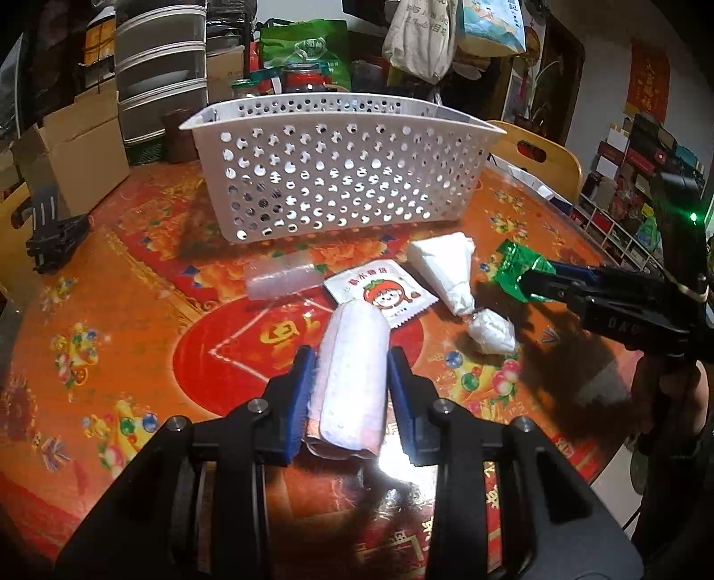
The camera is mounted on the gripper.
Q: How far into the scene is the spot at <460, 286>, counting from the camera?
A: Close to 197 millimetres.
Q: Of the spot at <200, 418> and the spot at <374, 450>, which sits deeper in the scene?
A: I think the spot at <200, 418>.
Q: Based on this photo, what's the distance between the spot at <374, 450> and the spot at <276, 170>?
A: Roughly 195 millimetres.
Q: I'd like to know which is nearer the camera: the spot at <276, 170> or the spot at <173, 108>.
A: The spot at <276, 170> is nearer the lens.
Q: Find the depth of the spot at <280, 129>.
A: I'd estimate 171 millimetres.
